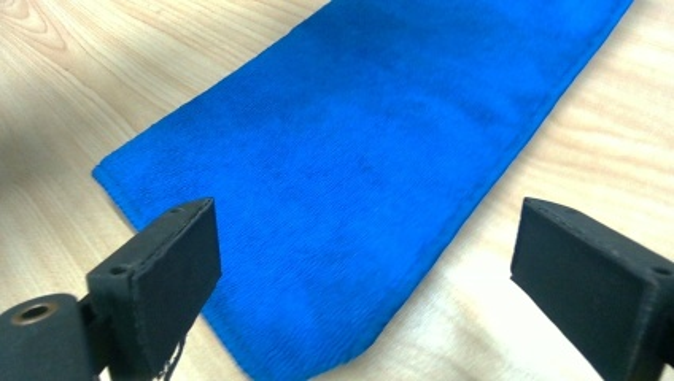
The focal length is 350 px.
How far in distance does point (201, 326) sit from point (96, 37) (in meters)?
0.251

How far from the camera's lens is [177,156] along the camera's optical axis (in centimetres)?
18.7

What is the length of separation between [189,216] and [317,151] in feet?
0.331

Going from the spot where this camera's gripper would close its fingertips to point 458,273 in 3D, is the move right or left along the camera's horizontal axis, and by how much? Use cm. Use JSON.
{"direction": "right", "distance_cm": 4.1}

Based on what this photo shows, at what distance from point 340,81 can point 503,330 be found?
14.8 cm

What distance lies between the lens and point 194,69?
229 millimetres

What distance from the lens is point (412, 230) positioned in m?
0.149

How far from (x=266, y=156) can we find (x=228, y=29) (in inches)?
4.99

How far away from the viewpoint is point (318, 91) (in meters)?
0.197

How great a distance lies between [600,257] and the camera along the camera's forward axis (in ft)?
0.215

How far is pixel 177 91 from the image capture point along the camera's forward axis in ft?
0.722

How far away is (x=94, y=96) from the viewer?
22.9cm

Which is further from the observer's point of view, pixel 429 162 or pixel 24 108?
pixel 24 108

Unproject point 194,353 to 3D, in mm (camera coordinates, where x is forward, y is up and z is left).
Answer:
(138, -66, 57)

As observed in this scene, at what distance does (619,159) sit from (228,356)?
189 mm

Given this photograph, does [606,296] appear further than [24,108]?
No

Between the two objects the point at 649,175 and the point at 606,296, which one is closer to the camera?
the point at 606,296

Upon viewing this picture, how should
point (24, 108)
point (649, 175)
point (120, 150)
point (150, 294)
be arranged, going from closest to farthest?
point (150, 294), point (649, 175), point (120, 150), point (24, 108)

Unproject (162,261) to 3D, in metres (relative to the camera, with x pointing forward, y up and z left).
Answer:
(0.067, -0.014, 0.034)

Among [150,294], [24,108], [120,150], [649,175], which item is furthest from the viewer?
[24,108]

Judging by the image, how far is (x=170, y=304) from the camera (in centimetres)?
7.0

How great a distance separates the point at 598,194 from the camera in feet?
0.483

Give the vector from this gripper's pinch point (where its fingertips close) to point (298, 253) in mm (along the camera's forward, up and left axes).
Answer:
(38, -21, 25)

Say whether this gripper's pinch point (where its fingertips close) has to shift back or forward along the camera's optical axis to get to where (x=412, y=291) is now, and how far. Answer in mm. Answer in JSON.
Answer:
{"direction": "forward", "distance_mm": 25}

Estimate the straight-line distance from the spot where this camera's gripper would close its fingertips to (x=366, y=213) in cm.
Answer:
4.4

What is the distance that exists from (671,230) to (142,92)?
285 mm

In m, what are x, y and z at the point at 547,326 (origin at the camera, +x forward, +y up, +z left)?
(0.125, -0.050, -0.077)
